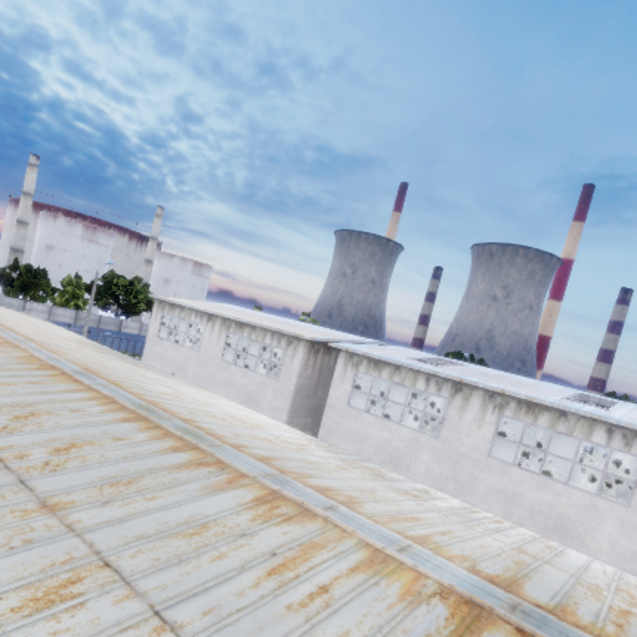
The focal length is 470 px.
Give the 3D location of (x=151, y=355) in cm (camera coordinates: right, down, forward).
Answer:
(-1364, 322, 3799)

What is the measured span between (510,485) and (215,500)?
17.6 m

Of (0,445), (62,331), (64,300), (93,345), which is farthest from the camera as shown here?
(64,300)

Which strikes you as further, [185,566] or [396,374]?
[396,374]

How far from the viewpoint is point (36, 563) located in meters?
4.77

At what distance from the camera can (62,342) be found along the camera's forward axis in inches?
765

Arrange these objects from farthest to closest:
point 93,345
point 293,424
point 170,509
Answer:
point 293,424 > point 93,345 > point 170,509

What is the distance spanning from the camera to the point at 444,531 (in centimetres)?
835

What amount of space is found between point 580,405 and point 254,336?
19.2m

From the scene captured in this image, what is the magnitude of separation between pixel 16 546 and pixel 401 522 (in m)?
5.78

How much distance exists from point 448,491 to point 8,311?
2578 cm

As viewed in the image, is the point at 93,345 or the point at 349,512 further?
the point at 93,345

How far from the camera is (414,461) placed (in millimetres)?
23322

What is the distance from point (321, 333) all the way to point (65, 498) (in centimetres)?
2655

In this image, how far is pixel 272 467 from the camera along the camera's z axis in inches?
349

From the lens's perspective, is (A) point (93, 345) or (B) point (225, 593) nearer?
(B) point (225, 593)

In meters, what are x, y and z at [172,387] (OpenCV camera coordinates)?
(-5.15, 2.53, 16.27)

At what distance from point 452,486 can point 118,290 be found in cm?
5647

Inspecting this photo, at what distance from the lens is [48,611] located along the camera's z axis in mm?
4143

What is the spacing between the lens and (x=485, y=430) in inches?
852

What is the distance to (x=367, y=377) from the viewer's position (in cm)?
2976

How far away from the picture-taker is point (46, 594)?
4.35 m

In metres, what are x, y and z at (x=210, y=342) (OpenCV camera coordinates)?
(-7.83, 1.91, 33.95)
